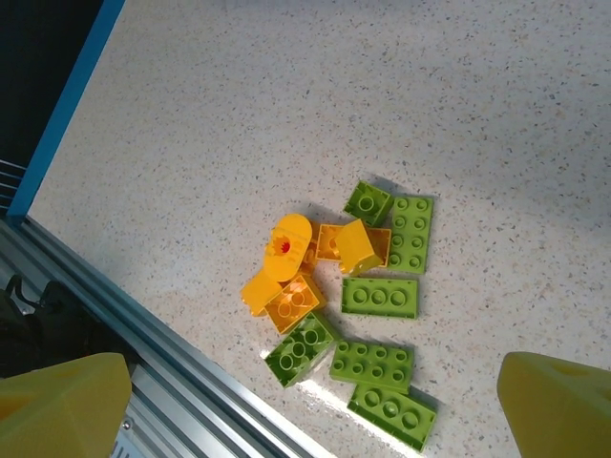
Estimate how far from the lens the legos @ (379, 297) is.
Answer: ~31.3 centimeters.
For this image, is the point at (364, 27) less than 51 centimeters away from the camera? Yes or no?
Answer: Yes.
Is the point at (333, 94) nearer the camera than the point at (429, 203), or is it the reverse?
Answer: The point at (429, 203).
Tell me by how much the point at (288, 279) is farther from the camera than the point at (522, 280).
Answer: ~5.0 centimeters.
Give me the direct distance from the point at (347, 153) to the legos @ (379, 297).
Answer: ~14.1 centimeters.
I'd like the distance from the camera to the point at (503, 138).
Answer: ~30.3 centimeters.
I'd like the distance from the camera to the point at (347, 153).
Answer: ~36.1 centimeters.
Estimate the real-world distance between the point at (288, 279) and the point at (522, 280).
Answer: ~18.5 centimeters.
